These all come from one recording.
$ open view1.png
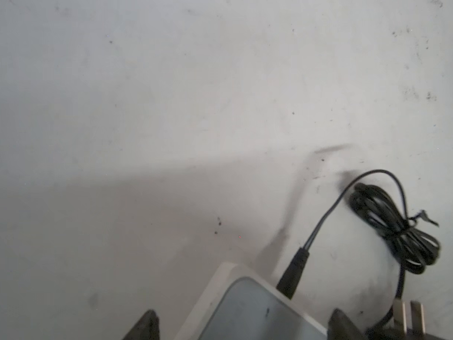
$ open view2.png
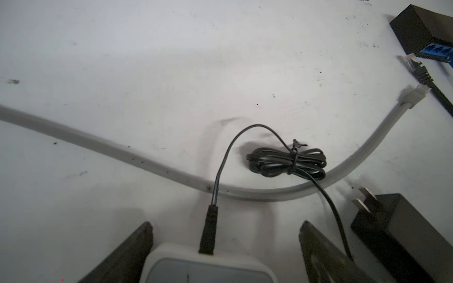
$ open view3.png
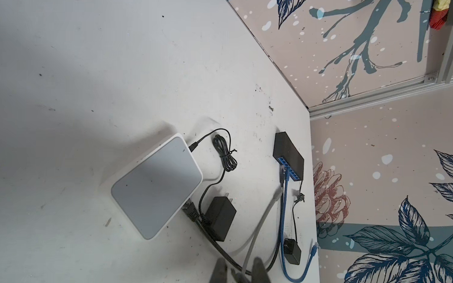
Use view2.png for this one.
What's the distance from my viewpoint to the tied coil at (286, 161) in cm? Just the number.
11.3
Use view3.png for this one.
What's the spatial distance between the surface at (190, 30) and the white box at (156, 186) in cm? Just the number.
24.3
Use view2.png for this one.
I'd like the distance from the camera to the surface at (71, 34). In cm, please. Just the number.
13.0
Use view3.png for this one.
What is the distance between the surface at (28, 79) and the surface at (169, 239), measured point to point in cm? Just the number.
19.5
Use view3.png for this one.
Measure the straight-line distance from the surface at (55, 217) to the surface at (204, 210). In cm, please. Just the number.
16.6
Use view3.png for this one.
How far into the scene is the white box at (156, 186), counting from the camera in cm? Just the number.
22.0
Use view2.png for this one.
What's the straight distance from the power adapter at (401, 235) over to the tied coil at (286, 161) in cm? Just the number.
8.1
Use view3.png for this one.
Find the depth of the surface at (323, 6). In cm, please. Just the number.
49.1
